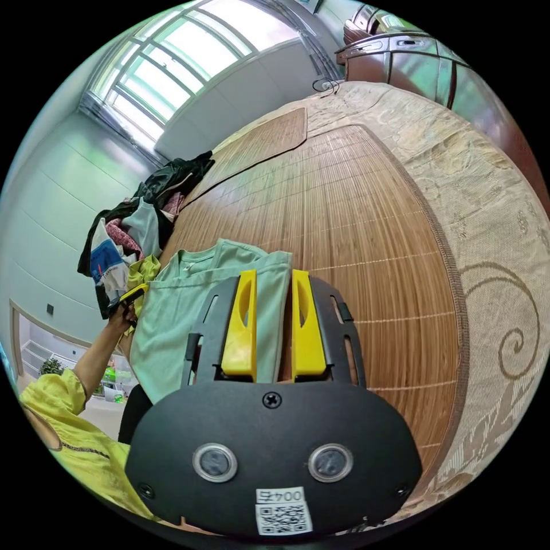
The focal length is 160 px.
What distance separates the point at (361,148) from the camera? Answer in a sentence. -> The point at (361,148) is at a depth of 0.262m.
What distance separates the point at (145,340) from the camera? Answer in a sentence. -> The point at (145,340) is at a depth of 0.409m.
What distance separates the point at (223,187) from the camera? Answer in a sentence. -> The point at (223,187) is at a depth of 0.523m.
